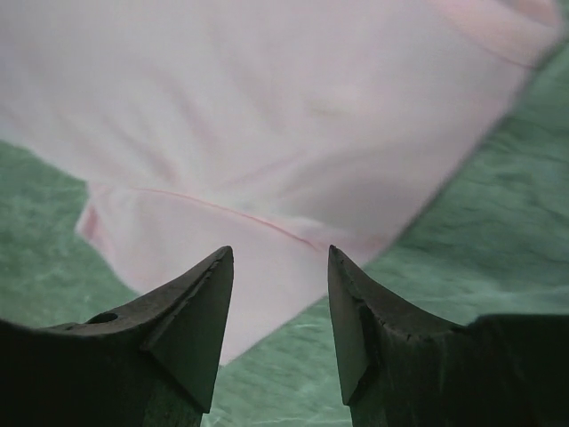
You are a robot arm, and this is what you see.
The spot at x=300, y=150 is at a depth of 18.0 centimeters.
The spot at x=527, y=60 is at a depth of 13.5 centimeters.
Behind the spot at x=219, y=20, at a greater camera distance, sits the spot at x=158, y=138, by 3.7 centimeters.
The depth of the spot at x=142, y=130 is 20.7 centimeters.
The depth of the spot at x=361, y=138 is 16.7 centimeters.
